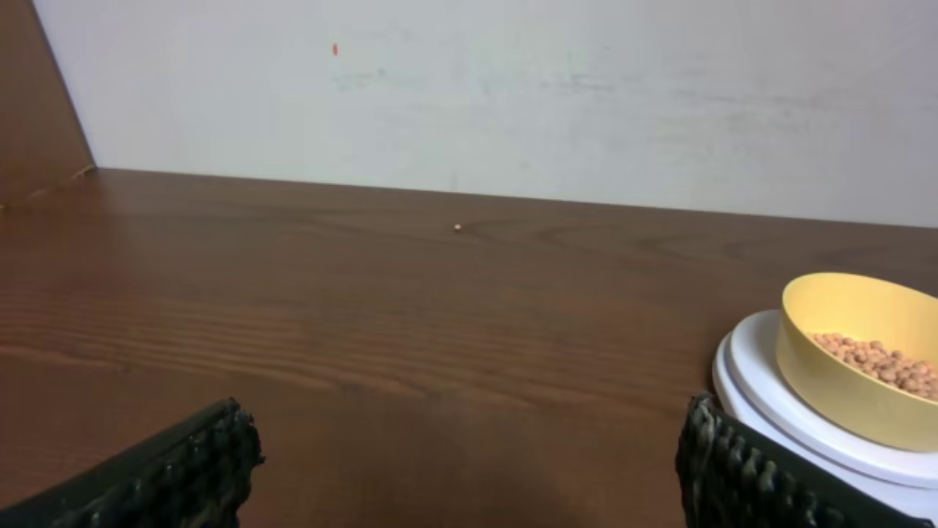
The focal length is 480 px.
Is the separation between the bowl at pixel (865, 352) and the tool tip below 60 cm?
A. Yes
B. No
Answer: A
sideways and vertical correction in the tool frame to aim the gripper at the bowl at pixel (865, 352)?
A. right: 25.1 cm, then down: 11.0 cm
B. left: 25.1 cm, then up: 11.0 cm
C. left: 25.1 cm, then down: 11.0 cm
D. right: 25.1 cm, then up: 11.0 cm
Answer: A
